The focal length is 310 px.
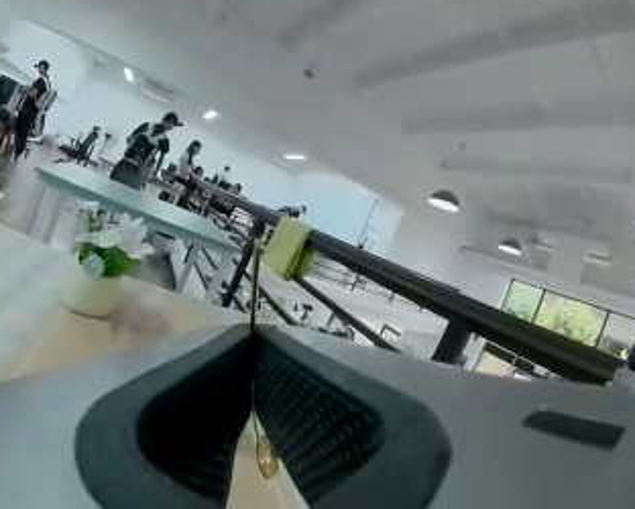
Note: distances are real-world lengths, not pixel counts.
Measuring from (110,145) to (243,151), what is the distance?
2.560m

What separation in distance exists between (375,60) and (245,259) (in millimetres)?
3589

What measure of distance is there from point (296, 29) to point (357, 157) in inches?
93.51

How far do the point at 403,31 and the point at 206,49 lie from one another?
2.742 m

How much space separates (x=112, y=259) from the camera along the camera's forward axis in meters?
0.403

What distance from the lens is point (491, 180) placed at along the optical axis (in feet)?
18.484

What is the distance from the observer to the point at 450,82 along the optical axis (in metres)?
3.733

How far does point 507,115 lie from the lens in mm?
3989

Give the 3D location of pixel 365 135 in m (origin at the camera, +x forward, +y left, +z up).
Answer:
(5.115, -0.888, 2.015)

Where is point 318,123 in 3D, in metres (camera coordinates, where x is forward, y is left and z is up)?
(4.697, -0.077, 2.101)

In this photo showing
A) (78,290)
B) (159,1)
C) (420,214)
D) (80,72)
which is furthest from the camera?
(420,214)

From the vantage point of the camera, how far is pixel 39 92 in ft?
10.191

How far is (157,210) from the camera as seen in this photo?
5.414ft

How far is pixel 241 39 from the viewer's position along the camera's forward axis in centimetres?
368.1

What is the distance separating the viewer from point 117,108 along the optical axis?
436.7cm

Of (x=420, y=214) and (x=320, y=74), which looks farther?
(x=420, y=214)

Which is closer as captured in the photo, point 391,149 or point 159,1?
point 159,1

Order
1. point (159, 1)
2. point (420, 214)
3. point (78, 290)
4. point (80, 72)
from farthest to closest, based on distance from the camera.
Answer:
1. point (420, 214)
2. point (80, 72)
3. point (159, 1)
4. point (78, 290)

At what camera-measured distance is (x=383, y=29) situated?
3.116 metres

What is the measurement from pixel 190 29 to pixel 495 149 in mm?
5293

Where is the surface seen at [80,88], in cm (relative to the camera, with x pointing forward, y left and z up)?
(392.0, 425.9, 291.0)

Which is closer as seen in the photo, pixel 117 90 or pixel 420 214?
pixel 117 90

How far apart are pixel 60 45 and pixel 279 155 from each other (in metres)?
4.690
